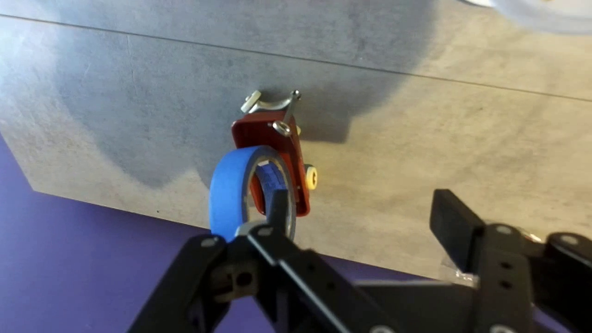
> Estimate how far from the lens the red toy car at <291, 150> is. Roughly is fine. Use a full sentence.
The red toy car at <291, 150> appears at a camera distance of 10 inches.
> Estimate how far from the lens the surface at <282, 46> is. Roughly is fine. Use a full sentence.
The surface at <282, 46> appears at a camera distance of 10 inches.
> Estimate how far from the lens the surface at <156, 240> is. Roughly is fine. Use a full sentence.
The surface at <156, 240> appears at a camera distance of 16 inches.
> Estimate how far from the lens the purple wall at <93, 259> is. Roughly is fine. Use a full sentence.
The purple wall at <93, 259> appears at a camera distance of 16 inches.
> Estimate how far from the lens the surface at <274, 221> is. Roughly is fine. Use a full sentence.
The surface at <274, 221> appears at a camera distance of 5 inches.
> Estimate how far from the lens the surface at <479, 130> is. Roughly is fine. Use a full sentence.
The surface at <479, 130> appears at a camera distance of 10 inches.
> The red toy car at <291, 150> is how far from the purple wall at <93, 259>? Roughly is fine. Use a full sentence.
The actual distance between the purple wall at <93, 259> and the red toy car at <291, 150> is close to 12 inches.
